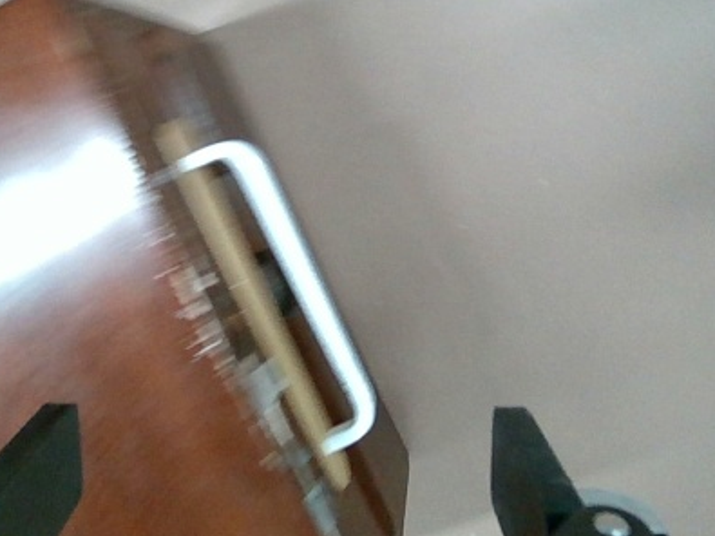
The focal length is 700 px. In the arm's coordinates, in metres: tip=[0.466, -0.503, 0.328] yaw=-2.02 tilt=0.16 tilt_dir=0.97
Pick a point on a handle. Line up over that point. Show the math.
Handle: pixel (245, 162)
Where the gripper would land: (393, 236)
Gap right in the image ≈ -0.062 m
Gap up in the image ≈ 0.060 m
Image right, in the arm's axes = (cos(yaw), sin(yaw)) = (cos(-2.02), sin(-2.02)) = (-0.434, -0.901)
Image up, in the arm's axes = (-sin(yaw), cos(yaw)) = (0.901, -0.434)
Move = gap right · image right + gap up · image up = -0.062 · (-0.434, -0.901) + 0.060 · (0.901, -0.434) = (0.081, 0.030) m
Target = tip + move = (0.466, -0.503) + (0.081, 0.030) = (0.547, -0.473) m
Distance to move = √(0.081² + 0.030²) = 0.086 m
Already lined up (within 0.02 m)? 0.086 ≥ 0.02, so no
